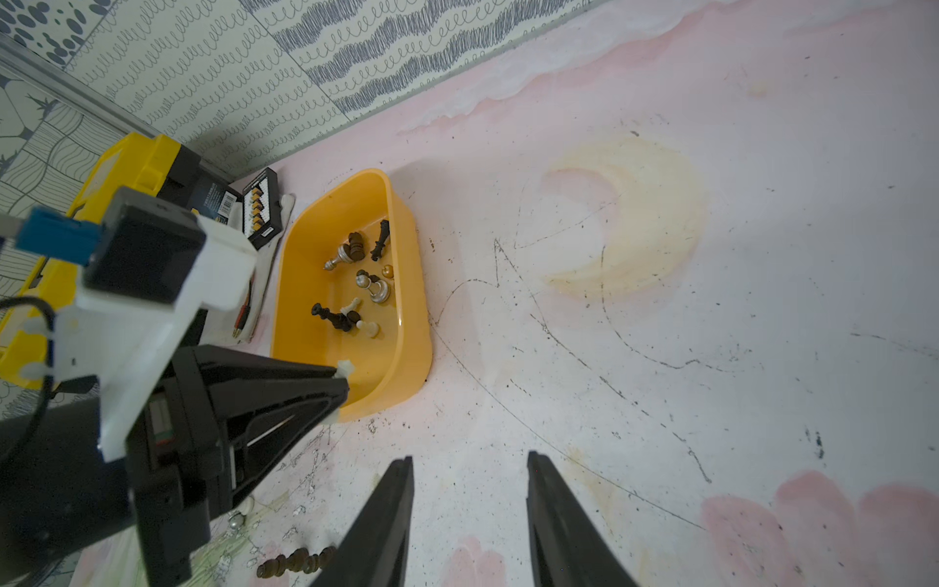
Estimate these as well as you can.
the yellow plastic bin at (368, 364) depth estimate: 0.35 m
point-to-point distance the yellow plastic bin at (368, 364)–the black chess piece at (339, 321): 0.07 m
